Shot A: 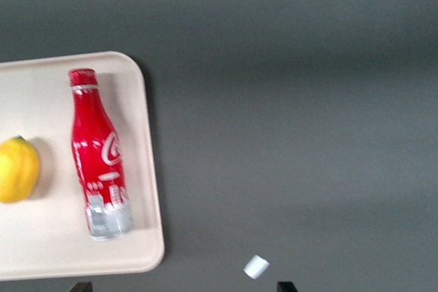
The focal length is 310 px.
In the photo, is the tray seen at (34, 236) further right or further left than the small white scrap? left
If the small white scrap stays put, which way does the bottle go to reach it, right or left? right
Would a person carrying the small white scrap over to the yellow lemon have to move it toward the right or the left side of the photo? left
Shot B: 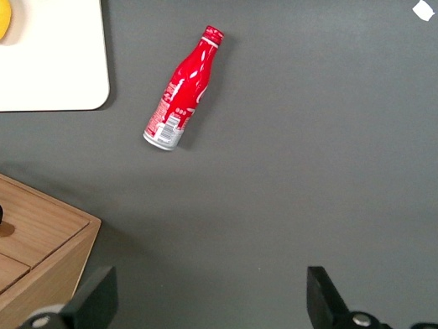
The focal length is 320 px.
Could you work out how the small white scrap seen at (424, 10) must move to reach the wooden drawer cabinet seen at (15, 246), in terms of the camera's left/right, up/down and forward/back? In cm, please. left 56.0 centimetres / down 32.8 centimetres / back 3.8 centimetres
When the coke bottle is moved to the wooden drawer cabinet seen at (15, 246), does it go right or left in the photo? left
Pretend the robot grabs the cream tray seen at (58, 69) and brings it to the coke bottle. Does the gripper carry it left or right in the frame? right
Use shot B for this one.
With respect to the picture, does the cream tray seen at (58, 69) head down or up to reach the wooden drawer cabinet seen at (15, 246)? down
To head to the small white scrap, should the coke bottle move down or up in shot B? up
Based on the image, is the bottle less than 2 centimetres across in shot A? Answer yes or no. no
